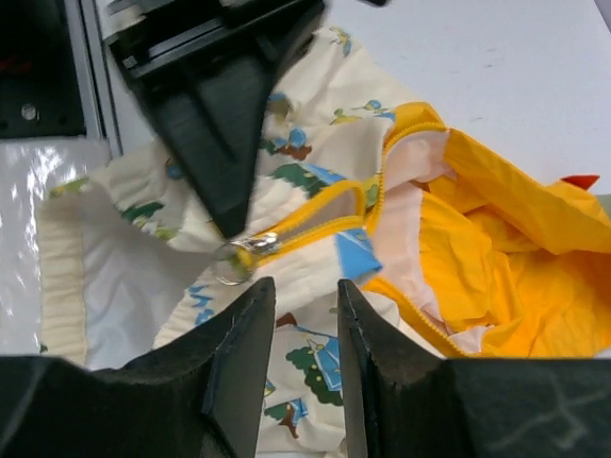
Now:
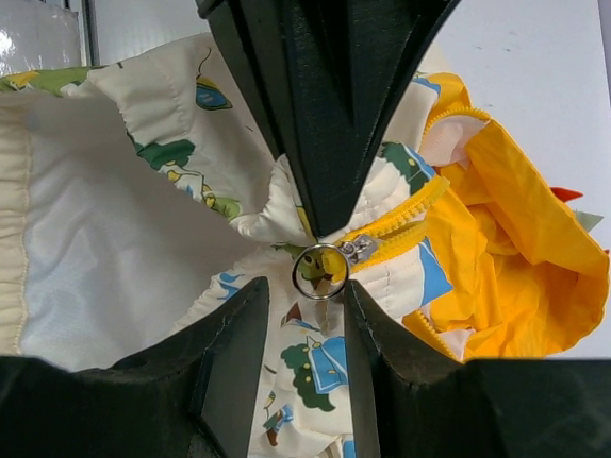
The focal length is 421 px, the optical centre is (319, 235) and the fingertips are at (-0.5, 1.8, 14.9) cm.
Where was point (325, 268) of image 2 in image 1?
[242, 262]
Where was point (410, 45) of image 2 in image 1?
[262, 96]
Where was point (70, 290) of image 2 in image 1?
[116, 328]
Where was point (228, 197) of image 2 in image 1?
[174, 229]
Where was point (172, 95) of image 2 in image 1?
[144, 174]
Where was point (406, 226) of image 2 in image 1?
[311, 223]
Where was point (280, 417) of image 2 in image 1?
[292, 412]
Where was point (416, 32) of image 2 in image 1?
[265, 87]
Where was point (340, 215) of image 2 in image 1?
[237, 221]
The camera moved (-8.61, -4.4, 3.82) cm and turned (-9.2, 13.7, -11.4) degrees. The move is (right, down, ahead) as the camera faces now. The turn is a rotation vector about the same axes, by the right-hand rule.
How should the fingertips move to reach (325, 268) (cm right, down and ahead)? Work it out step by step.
Match in image 1: (242, 262)
Lens distortion: small
Without the rotation = (242, 262) rotated by (9.2, -13.7, 11.4) degrees = (133, 166)
Parallax in x = 133 - 325 = -192 px
Pixels from centre = 133 - 319 = -186 px
Depth = (focal length * move right - pixels from centre * move ahead) / parallax = (421 * (-8.61) - (-186) * 3.82) / (-192) = (-3624.81 - (-710.52)) / (-192) = -2914.29 / (-192) = 15.2 cm
Right of the camera = (x - centre x) * depth / focal length = (325 - 319) * 15.2 / 421 = 0.2 cm
Down from the camera = (y - centre y) * depth / focal length = (268 - 235) * 15.2 / 421 = 1.2 cm
From the fingertips = (right, down, depth) - fingertips = (0.2, 1.2, 15.2) - (-0.5, 1.8, 14.9) = (0.7, -0.6, 0.3) cm
Between the fingers? maybe
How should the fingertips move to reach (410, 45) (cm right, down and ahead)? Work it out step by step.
Match in image 1: (262, 96)
Lens distortion: small
Without the rotation = (262, 96) rotated by (9.2, -13.7, 11.4) degrees = (187, -16)
Parallax in x = 187 - 410 = -223 px
Pixels from centre = 187 - 319 = -132 px
Depth = (focal length * move right - pixels from centre * move ahead) / parallax = (421 * (-8.61) - (-132) * 3.82) / (-223) = (-3624.81 - (-504.24)) / (-223) = -3120.57 / (-223) = 14.0 cm
Right of the camera = (x - centre x) * depth / focal length = (410 - 319) * 14.0 / 421 = 3.0 cm
Down from the camera = (y - centre y) * depth / focal length = (45 - 235) * 14.0 / 421 = -6.3 cm
From the fingertips = (right, down, depth) - fingertips = (3.0, -6.3, 14.0) - (-0.5, 1.8, 14.9) = (3.5, -8.1, -0.9) cm
Between the fingers? no
